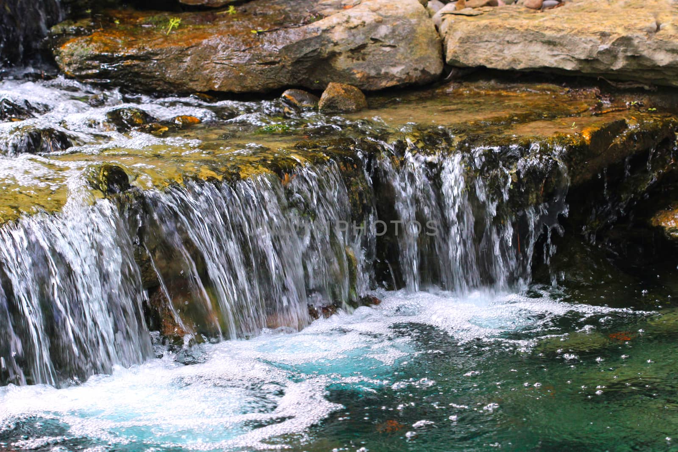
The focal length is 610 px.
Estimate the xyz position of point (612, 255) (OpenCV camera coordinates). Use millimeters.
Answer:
(2611, 283, 5773)

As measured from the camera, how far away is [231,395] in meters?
3.58

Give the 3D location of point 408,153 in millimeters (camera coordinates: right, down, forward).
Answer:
(621, -642, 5395)

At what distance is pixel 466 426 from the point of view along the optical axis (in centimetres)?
315

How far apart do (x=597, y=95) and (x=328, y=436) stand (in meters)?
5.22

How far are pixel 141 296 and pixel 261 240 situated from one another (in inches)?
39.6

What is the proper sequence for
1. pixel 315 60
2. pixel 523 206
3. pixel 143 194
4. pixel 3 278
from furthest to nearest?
pixel 315 60 > pixel 523 206 > pixel 143 194 > pixel 3 278

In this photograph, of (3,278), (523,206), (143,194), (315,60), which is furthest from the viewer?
(315,60)

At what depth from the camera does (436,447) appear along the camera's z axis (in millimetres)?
2988

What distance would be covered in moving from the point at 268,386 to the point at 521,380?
153 centimetres

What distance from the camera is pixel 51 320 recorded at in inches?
145

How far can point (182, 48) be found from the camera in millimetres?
6934

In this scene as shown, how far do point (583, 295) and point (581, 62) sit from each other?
2.83 meters

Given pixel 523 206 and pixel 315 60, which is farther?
pixel 315 60

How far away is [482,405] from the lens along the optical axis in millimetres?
3365

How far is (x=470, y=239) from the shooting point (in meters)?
5.34

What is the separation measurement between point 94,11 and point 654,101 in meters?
6.62

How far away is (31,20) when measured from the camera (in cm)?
712

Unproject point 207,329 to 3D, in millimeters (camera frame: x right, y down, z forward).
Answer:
(-939, 743, 4336)

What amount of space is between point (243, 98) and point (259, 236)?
9.85 ft

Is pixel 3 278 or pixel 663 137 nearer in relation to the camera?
pixel 3 278

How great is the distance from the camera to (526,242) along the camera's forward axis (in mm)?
5344
